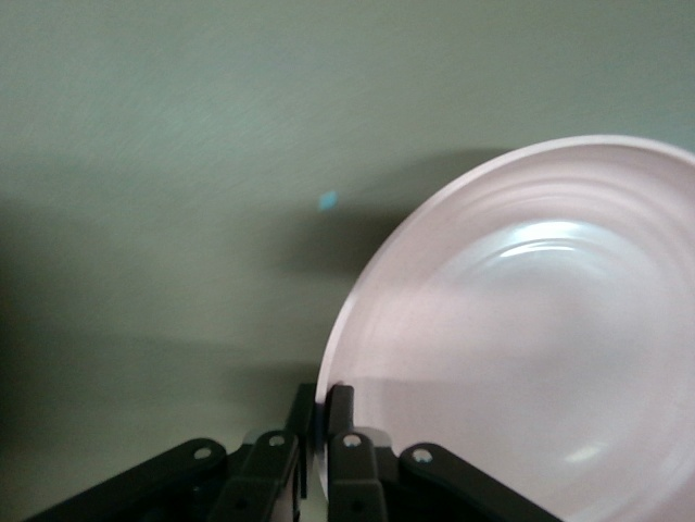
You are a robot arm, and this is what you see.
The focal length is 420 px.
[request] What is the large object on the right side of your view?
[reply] It is a pale pink plate.
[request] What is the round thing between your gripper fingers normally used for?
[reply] Serving food
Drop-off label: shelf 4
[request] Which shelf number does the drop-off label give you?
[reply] The label says shelf 4.
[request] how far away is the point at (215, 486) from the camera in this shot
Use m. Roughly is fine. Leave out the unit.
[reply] 0.11
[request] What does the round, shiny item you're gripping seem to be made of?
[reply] Plastic, by the look of it
